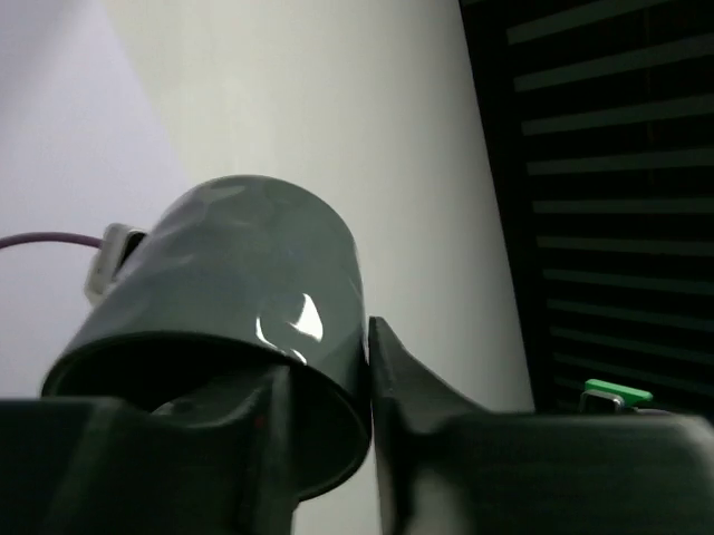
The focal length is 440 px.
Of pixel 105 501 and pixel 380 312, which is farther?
pixel 380 312

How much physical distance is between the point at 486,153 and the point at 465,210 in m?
0.332

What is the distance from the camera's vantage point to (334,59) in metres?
1.126

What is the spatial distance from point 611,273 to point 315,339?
7.529 ft

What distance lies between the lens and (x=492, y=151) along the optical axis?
1928 mm

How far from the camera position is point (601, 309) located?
2.158 metres

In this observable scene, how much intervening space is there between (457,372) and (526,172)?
1.018 m

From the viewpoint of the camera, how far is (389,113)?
1336 millimetres

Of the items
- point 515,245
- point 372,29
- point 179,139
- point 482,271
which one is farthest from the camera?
point 515,245

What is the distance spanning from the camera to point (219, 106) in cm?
86.8

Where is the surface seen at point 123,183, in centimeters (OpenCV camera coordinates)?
(-38.5, -14.5, 72.0)

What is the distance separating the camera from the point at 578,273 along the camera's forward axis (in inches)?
85.26

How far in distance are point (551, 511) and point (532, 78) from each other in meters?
2.107

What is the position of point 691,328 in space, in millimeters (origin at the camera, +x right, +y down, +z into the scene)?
(1485, 256, 1909)

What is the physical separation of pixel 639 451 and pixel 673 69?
197.8 cm

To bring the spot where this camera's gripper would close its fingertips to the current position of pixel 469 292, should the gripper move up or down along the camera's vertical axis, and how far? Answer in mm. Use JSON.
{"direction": "down", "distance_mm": 77}

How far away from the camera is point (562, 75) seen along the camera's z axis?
1734 millimetres

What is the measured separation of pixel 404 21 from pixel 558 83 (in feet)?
2.524

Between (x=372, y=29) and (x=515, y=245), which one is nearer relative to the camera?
(x=372, y=29)

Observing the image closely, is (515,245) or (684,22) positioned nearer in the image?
(684,22)

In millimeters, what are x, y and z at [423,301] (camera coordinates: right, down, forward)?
(243, 111, 1565)

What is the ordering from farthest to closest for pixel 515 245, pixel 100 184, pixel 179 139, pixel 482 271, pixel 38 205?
pixel 515 245 → pixel 482 271 → pixel 179 139 → pixel 100 184 → pixel 38 205

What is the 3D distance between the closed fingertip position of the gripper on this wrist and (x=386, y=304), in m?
1.242

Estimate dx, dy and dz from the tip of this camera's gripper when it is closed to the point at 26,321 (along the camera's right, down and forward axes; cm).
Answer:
(-47.4, 5.7, 48.0)

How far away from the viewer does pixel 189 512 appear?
0.199ft

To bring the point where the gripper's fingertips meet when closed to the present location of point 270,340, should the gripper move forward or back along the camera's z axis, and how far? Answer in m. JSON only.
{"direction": "back", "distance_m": 0.045}

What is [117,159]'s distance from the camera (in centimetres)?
70.9
